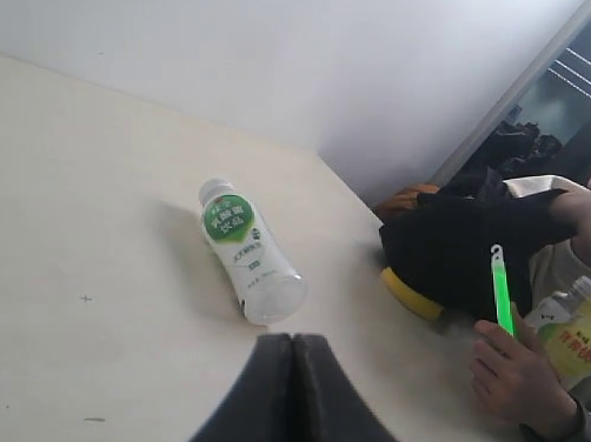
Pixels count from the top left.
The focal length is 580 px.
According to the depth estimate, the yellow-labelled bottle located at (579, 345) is 0.687m from the camera.
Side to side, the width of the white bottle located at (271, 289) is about 0.054m.
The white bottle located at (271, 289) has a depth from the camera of 0.525m.
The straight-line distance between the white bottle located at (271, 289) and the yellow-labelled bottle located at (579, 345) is 0.401m.
